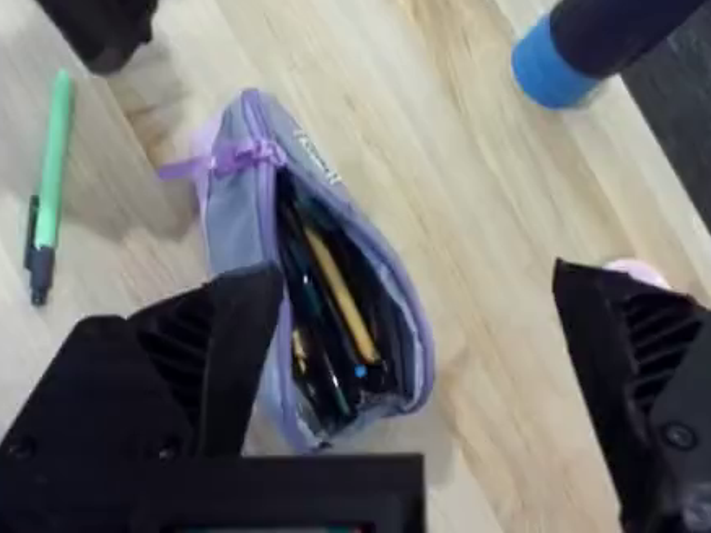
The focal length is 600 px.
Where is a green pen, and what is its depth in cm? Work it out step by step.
Position in the image: (43, 223)
Endpoints: (34, 304), (61, 70)
Size in the image = √((61 − 34)² + (304 − 70)²) = 236 px
Actual size ≈ 14.5 cm
Distance from the camera = focal length × actual size ÷ size in the image = 600 × 14.5 ÷ 236 = 36.9 cm
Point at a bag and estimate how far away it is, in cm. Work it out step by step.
Position in the image: (339, 270)
Endpoints: (232, 104), (370, 423)
Size in the image = √((370 − 232)² + (423 − 104)²) = 348 px
Actual size ≈ 20.2 cm
Distance from the camera = focal length × actual size ÷ size in the image = 600 × 20.2 ÷ 348 = 34.8 cm
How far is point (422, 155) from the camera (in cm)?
45.6
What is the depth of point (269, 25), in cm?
43.6
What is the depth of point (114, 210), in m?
0.366
